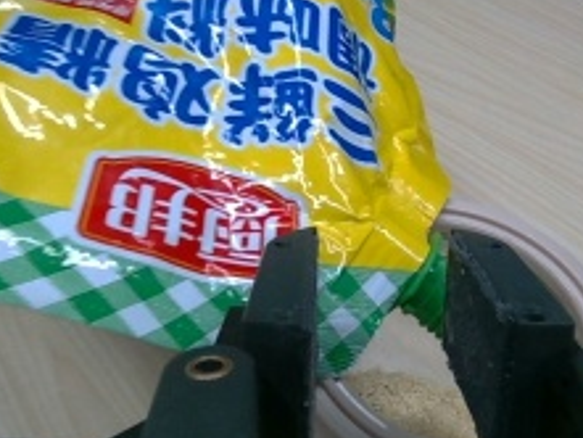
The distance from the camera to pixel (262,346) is 7.4cm.
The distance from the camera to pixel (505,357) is 7.3cm.
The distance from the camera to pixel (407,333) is 23.3cm.
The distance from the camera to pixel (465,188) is 30.2cm.
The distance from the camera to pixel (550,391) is 7.2cm.
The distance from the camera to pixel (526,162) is 32.2cm.
